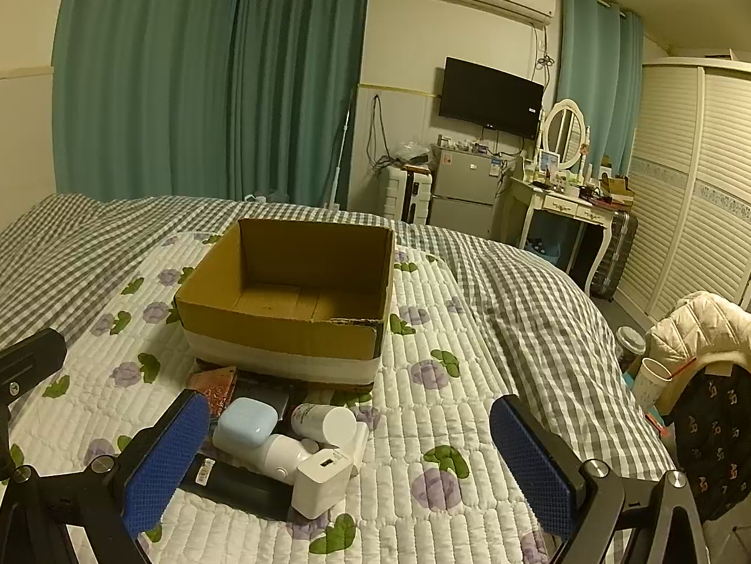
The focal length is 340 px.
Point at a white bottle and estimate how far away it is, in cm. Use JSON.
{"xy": [331, 425], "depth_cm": 29.3}
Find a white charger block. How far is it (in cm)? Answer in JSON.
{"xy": [322, 475], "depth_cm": 23.7}
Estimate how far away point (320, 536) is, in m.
0.229
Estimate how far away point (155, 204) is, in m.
0.716
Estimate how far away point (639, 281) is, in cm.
179.3
